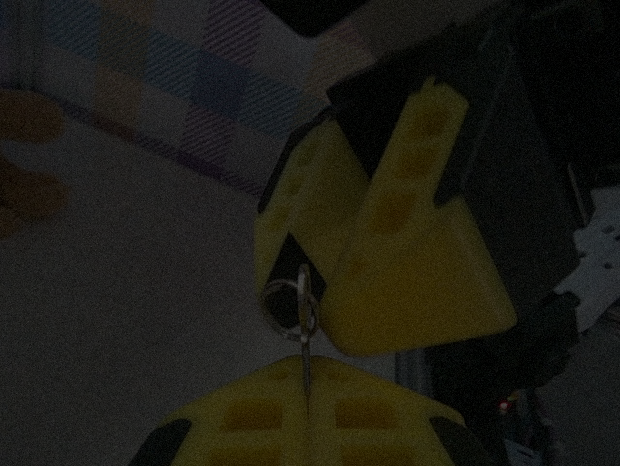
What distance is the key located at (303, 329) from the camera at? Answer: around 8.3 centimeters
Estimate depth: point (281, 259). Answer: around 10.5 centimeters
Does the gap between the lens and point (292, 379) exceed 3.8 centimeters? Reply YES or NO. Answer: YES
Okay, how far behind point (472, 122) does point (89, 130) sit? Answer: around 51.9 centimeters
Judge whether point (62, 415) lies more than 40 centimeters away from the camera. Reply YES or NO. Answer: NO
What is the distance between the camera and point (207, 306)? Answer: around 37.5 centimeters
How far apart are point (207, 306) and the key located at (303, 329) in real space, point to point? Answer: around 31.1 centimeters
